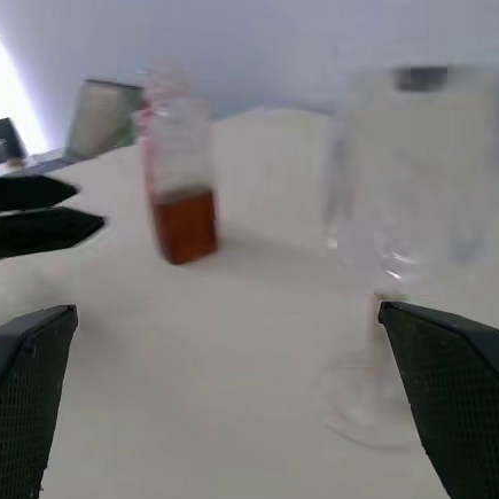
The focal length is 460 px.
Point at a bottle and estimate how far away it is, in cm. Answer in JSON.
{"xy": [173, 121], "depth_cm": 34.7}
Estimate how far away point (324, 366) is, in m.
0.279
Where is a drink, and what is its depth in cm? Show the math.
Pixel: (184, 212)
Edge pixels: (156, 229), (214, 220)
Size in pixels = √((214 − 156)² + (229 − 220)²) = 59 px
Actual size ≈ 5.2 cm
Distance = focal length × actual size / size in pixels = 460 × 5.2 / 59 = 40.5 cm
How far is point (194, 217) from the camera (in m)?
0.389
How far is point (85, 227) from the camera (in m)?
0.307
